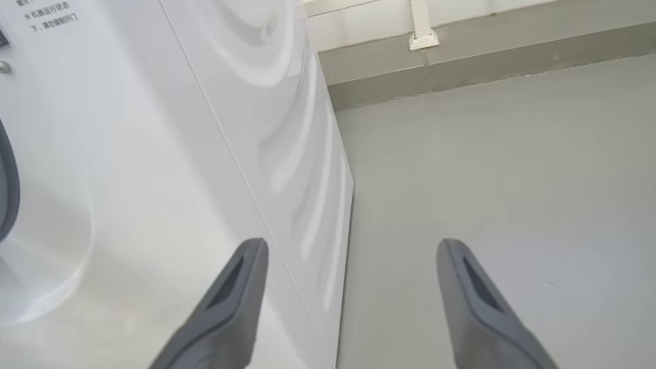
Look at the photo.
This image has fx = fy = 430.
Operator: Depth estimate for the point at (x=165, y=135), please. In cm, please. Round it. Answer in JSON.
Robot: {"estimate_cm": 25}
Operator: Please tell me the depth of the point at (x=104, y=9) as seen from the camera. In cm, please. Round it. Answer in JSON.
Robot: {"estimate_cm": 21}
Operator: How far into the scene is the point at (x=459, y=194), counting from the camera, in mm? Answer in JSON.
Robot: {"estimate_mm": 664}
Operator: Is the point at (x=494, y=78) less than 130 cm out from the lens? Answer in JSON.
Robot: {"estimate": true}
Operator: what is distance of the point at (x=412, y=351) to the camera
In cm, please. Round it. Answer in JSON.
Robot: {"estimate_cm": 49}
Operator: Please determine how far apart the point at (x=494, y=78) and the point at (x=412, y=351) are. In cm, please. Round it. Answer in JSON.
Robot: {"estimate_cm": 62}
